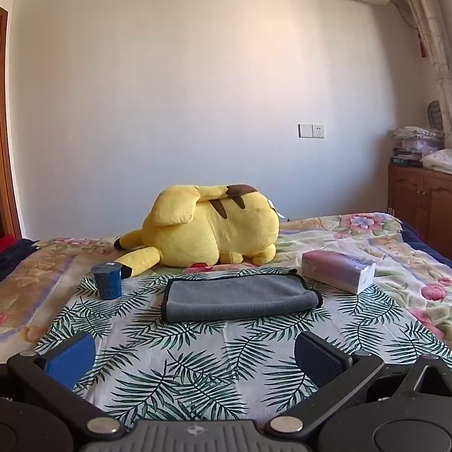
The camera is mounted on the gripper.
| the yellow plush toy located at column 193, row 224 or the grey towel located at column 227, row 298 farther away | the yellow plush toy |
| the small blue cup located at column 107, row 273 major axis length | 8 centimetres |
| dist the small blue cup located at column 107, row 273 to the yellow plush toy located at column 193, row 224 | 28 centimetres |
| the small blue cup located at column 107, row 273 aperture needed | 5 centimetres |
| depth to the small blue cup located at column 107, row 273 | 60 centimetres |
